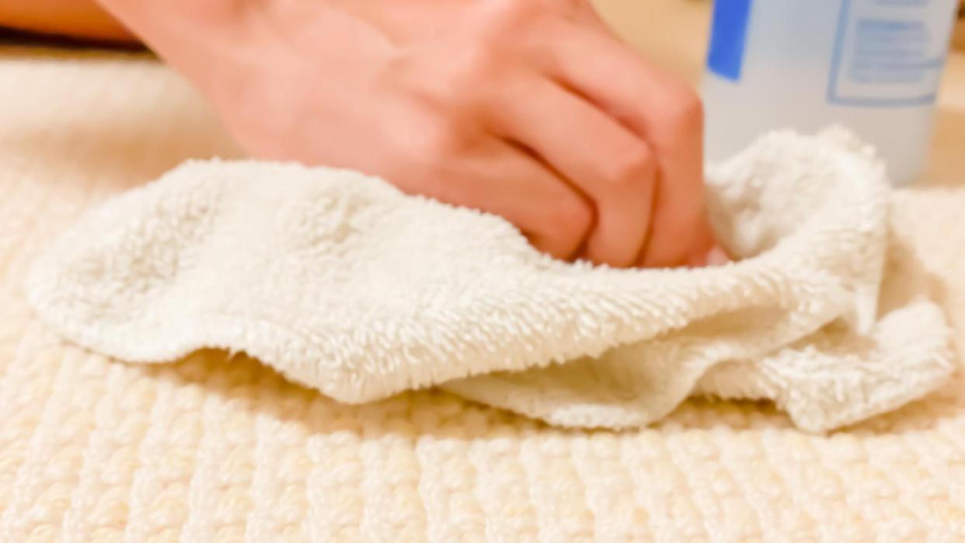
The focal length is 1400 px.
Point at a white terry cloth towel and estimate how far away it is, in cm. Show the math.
Position in the image: (506, 298)
Edges: (34, 271), (939, 311)
Span in the image = sqrt((939 - 34)^2 + (311 - 271)^2) = 906 px
Real span ≈ 25.0 cm
Depth = focal length * real span / span in the image = 1400 * 25.0 / 906 = 38.6 cm
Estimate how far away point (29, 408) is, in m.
0.370
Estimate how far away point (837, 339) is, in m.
0.391
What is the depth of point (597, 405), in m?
0.378
